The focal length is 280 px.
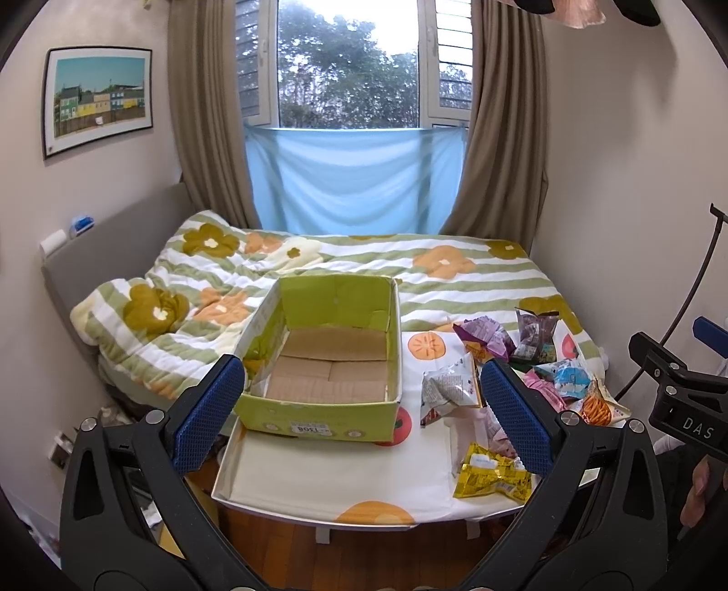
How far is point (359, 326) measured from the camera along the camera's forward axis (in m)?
0.60

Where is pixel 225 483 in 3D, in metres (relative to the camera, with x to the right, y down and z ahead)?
(-0.200, 0.297, 0.285)

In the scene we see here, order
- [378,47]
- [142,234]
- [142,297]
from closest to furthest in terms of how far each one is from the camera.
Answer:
[142,297], [142,234], [378,47]

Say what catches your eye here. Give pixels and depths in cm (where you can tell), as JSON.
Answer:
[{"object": "empty green cardboard box", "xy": [319, 412], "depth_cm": 31.9}, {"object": "striped flowered quilt", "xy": [346, 273]}]

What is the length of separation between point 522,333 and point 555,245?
97.5 centimetres

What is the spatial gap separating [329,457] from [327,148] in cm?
154.0

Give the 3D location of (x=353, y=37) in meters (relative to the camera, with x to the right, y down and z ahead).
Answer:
(-0.063, -1.380, 1.168)

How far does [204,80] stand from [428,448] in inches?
70.90

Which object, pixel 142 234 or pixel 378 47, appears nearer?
pixel 142 234

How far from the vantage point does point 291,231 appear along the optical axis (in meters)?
1.77

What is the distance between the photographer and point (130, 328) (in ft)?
2.27

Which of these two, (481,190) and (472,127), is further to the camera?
(481,190)

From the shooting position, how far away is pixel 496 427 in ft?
1.07

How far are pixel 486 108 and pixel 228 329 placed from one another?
4.965 ft

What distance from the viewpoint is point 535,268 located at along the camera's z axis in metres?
1.14

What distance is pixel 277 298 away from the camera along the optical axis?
21.99 inches

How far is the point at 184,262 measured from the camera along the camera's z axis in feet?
3.45

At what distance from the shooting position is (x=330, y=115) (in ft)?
4.67
